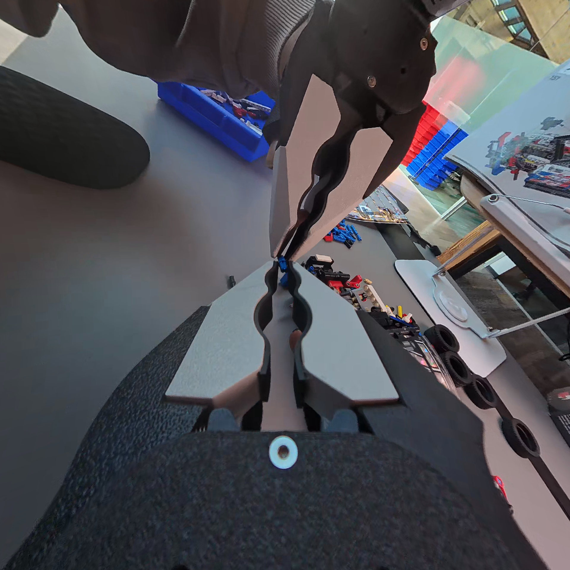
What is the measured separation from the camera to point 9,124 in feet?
0.712

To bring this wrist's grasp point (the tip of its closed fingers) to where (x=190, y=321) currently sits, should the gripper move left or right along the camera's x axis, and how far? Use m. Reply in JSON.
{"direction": "left", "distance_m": 0.035}

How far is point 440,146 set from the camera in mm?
4020

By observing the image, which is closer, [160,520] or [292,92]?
[160,520]

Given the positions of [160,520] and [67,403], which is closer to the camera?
[160,520]

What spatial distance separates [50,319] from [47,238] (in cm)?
7.3

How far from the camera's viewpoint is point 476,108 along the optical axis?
357.8cm

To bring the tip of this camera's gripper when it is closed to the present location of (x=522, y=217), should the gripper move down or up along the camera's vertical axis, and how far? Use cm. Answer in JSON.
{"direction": "up", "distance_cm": 7.5}

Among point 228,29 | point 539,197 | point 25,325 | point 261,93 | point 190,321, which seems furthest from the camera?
point 261,93

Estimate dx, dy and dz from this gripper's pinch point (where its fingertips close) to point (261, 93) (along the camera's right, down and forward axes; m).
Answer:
(-0.057, -0.439, 0.413)

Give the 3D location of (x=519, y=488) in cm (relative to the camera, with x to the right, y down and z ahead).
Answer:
(26.0, 22.5, 26.5)

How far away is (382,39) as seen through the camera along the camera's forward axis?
13.3 cm

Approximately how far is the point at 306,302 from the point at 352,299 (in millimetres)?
187

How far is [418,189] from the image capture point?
13.360 feet

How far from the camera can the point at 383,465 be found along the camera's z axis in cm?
4.8

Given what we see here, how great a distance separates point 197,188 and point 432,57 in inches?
10.43

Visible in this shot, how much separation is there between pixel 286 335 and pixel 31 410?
18.1cm

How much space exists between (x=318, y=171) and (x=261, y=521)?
0.602 feet

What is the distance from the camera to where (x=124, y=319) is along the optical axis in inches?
7.16

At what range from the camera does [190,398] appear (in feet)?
0.209

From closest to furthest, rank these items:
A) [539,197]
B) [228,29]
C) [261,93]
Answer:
[228,29], [539,197], [261,93]

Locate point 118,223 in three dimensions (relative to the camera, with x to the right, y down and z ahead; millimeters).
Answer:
(-158, -58, 228)

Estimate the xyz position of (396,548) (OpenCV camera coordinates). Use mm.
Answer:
(18, 42, 38)

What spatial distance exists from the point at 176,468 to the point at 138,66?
0.306 meters

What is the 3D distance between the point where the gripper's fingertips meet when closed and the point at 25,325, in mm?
171

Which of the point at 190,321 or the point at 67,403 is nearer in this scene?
the point at 190,321

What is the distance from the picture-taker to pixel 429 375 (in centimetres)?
7.0
